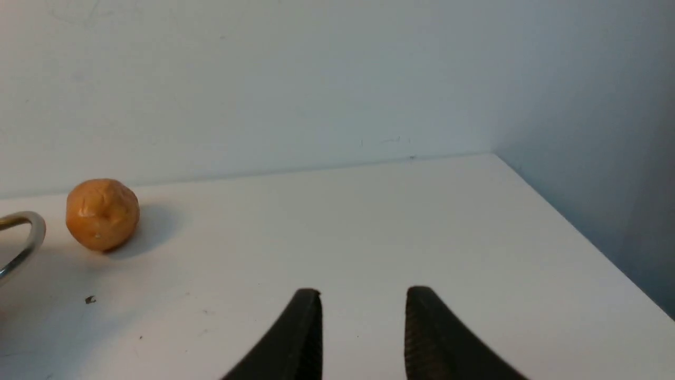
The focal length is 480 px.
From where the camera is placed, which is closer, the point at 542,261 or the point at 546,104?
the point at 542,261

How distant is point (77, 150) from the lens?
539mm

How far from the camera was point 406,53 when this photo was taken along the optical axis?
54.1cm

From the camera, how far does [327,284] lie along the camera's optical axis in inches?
15.93

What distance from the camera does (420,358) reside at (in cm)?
10.0

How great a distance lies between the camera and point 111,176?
56.1 centimetres

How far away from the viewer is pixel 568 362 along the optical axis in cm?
32.9

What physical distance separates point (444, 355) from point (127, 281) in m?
0.396

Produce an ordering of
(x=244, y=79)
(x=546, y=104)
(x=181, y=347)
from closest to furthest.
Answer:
(x=181, y=347) < (x=244, y=79) < (x=546, y=104)

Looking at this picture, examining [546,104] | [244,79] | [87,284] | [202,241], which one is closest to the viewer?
[87,284]

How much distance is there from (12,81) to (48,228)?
15.6 cm

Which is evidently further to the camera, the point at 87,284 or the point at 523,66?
the point at 523,66

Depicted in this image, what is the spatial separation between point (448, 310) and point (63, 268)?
437 mm

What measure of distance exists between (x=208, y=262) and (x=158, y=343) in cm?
9.6

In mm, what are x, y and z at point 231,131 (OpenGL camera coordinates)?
(-135, 78, -557)

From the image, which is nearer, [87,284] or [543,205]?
[87,284]

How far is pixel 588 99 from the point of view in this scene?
0.604 meters

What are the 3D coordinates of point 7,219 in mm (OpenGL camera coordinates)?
(-261, -16, -369)

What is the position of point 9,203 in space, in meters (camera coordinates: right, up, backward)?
(-0.381, -0.006, -0.540)

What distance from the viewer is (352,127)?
0.578m

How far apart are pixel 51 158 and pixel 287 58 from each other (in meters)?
0.288

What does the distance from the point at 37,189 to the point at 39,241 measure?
0.860 ft

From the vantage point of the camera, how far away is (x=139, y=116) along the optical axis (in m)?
0.532
